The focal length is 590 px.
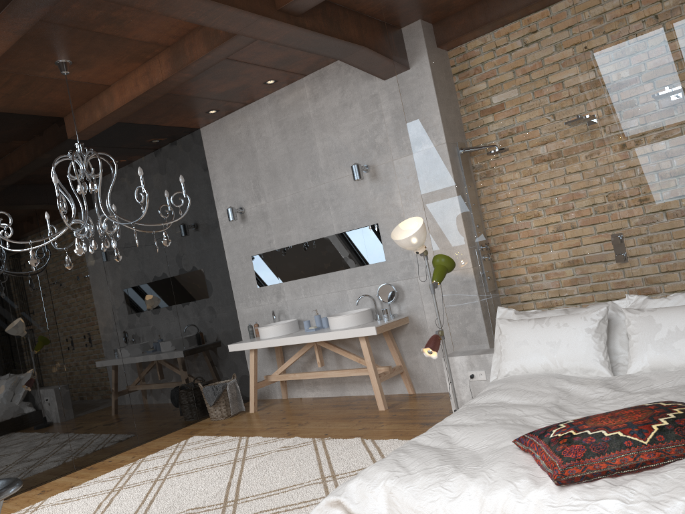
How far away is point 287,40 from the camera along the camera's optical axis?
14.5 feet

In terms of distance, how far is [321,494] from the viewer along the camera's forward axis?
11.7ft

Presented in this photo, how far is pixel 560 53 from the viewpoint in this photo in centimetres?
399

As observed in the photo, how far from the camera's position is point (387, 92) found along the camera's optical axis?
5580mm

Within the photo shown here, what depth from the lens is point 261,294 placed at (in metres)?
6.90

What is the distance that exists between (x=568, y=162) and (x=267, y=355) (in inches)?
165

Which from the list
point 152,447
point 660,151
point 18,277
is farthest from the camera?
point 152,447

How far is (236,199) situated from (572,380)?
464 cm

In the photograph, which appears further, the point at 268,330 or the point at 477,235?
the point at 268,330

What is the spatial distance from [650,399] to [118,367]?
4830mm

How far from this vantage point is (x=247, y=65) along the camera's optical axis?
5.54m

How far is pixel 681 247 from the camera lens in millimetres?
3674

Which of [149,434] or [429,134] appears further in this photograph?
[149,434]

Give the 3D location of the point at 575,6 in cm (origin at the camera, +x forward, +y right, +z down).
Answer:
(390, 153, -165)

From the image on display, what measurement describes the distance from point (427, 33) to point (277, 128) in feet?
7.77

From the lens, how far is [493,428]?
283cm

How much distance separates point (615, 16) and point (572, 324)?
197 cm

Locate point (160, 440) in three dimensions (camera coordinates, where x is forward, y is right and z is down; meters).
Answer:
(5.97, -1.83, 1.85)

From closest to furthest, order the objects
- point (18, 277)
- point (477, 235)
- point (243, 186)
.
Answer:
point (477, 235) < point (18, 277) < point (243, 186)

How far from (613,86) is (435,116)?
51.0 inches

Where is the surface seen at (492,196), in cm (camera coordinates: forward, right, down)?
(439, 111, -45)

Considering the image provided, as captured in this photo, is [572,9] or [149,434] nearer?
[572,9]

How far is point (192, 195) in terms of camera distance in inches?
275
